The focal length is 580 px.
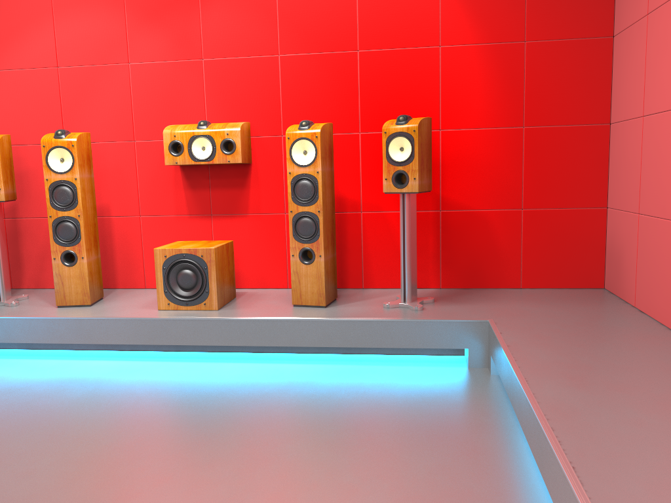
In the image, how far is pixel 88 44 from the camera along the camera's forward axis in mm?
3807

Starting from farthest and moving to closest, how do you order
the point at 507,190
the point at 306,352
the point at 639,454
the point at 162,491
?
the point at 507,190, the point at 306,352, the point at 162,491, the point at 639,454

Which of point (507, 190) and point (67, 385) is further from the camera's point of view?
point (507, 190)

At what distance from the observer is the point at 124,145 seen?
3873 millimetres

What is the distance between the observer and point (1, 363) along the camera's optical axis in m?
3.25

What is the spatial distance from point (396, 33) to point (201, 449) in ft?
8.65

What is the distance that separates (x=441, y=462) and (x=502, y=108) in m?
2.29

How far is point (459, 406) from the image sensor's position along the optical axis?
250 centimetres

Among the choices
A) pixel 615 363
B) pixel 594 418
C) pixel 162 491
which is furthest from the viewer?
pixel 615 363

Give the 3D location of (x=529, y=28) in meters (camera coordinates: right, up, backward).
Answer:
(1.15, 1.32, -3.45)

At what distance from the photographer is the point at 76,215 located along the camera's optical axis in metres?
3.41

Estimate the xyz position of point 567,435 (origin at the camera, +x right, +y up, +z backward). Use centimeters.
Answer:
(66, -53, -166)

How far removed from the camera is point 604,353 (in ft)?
7.75

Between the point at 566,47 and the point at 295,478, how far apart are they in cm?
289

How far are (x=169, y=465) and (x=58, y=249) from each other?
74.5 inches

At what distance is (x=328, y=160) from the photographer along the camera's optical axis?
130 inches

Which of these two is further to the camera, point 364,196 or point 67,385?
point 364,196

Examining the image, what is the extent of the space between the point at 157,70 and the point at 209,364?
1954 mm

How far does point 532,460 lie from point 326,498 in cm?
74

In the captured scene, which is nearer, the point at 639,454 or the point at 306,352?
the point at 639,454

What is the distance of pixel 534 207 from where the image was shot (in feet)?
11.8

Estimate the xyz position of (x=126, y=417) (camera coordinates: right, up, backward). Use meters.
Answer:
(-0.89, -0.71, -2.48)

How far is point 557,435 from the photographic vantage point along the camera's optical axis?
166 cm
